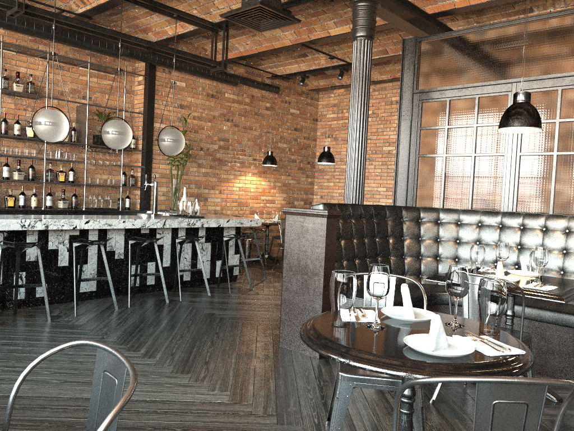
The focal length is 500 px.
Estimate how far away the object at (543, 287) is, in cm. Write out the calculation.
Opposite edges: (525, 284), (556, 288)
Real size ≈ 19.8 cm
Size in pixels = sqrt((556 - 525)^2 + (288 - 284)^2) = 31 px
Depth = focal length * real size / size in pixels = 500 * 19.8 / 31 = 319.4 cm
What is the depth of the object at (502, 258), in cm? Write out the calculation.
Opposite edges: (501, 241), (501, 277)
Real size ≈ 25.2 cm
Size in pixels = 277 - 241 = 36 px
Depth = focal length * real size / size in pixels = 500 * 25.2 / 36 = 350.0 cm
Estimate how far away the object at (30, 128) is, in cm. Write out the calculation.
Opposite edges: (28, 122), (32, 137)
Real size ≈ 22.0 cm
Size in pixels = sqrt((32 - 28)^2 + (137 - 122)^2) = 16 px
Depth = focal length * real size / size in pixels = 500 * 22.0 / 16 = 687.5 cm
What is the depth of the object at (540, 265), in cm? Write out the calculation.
Opposite edges: (540, 246), (540, 287)
Real size ≈ 27.0 cm
Size in pixels = 287 - 246 = 41 px
Depth = focal length * real size / size in pixels = 500 * 27.0 / 41 = 329.3 cm
